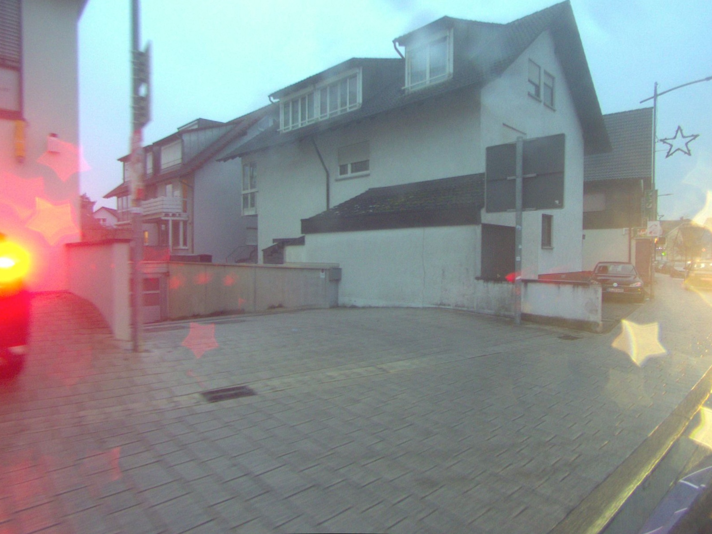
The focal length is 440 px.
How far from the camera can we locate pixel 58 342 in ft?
17.8

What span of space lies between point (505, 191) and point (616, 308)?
6167mm

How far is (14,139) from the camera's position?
8.45 m

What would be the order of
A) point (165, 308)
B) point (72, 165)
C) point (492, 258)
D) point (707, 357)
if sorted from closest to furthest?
point (707, 357) < point (72, 165) < point (492, 258) < point (165, 308)

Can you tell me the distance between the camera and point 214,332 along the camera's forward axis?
7.16 m

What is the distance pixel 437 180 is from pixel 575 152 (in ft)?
29.5

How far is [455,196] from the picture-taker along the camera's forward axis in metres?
12.2

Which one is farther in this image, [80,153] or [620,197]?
[620,197]

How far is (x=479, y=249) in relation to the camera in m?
11.1

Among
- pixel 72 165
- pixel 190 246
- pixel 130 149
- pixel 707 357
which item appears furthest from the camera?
pixel 190 246

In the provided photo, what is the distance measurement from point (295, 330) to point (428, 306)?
16.7ft

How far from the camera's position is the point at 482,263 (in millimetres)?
11158

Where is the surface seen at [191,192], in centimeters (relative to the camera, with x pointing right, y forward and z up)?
(-1025, 2703, 448)

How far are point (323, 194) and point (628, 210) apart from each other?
19621 millimetres

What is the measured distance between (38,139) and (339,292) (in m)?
8.66

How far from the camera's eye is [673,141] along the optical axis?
1833cm

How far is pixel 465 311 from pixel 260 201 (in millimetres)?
14788

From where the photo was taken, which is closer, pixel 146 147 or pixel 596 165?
pixel 146 147

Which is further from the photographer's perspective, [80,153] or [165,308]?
[165,308]

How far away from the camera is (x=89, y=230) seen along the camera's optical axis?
80.5ft

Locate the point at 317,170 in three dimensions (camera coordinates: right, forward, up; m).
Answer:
(-1.72, 19.69, 4.18)

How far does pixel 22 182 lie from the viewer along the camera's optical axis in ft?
28.1

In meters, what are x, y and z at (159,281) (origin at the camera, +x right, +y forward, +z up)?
(-10.04, 22.14, -0.68)
